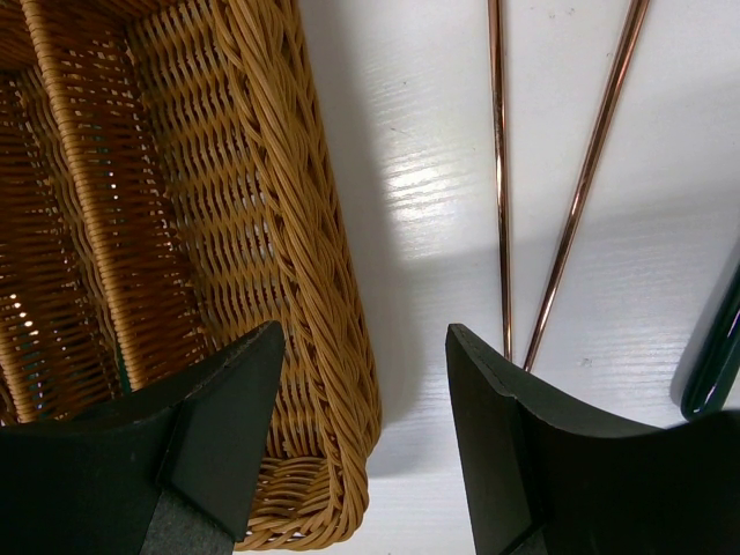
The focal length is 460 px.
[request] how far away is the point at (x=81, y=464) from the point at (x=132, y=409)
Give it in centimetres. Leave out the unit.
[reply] 2.7
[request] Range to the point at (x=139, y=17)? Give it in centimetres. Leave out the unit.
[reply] 23.2
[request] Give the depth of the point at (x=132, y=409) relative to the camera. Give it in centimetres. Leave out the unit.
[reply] 7.6
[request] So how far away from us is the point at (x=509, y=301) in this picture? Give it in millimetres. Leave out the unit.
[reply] 215
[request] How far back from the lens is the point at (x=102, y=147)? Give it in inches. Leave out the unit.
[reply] 8.4
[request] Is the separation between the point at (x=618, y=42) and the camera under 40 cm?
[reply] yep
